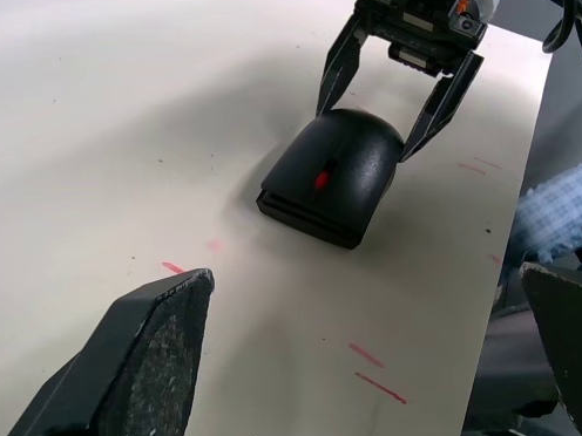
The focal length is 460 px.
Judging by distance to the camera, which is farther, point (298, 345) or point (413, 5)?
point (413, 5)

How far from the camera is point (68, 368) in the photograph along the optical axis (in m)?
0.06

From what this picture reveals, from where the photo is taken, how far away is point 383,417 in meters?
0.16

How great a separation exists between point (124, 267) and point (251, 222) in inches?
2.57

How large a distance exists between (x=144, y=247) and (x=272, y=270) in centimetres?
5.7

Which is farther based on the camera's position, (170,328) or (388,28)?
(388,28)

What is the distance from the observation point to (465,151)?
342mm

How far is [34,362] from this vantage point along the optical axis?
15.9 centimetres

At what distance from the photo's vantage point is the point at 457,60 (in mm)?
266

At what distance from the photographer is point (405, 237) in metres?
0.25

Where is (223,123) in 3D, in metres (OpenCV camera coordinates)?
(-0.043, -0.061, 0.307)

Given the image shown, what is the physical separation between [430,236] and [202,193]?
126 millimetres

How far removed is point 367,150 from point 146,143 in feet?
0.42

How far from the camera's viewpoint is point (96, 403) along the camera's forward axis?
0.190 feet

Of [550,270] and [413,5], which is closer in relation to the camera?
[550,270]

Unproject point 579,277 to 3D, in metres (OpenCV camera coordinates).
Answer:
(0.055, 0.011, 0.083)

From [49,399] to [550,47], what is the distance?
0.31m

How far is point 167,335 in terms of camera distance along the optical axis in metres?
0.08

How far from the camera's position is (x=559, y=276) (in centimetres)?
8.6

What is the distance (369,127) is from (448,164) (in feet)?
0.30

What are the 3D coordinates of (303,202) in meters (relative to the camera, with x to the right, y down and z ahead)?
(0.007, -0.008, 0.225)

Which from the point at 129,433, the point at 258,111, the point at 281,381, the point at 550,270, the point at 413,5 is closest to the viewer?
the point at 129,433

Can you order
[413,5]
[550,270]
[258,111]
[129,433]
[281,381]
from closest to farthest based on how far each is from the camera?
[129,433]
[550,270]
[281,381]
[413,5]
[258,111]
